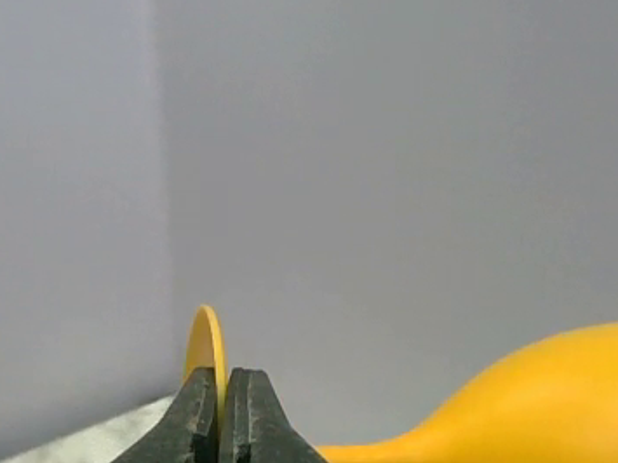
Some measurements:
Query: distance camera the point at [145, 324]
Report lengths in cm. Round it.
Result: Approximately 105 centimeters.
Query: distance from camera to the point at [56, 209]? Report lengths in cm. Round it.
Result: About 90 centimeters.
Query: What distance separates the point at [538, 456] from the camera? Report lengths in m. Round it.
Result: About 0.16 meters.
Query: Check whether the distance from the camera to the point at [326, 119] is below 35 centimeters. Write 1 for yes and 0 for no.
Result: 0
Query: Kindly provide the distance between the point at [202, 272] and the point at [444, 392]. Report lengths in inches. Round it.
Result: 17 inches
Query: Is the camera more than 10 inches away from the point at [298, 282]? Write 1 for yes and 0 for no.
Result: 1
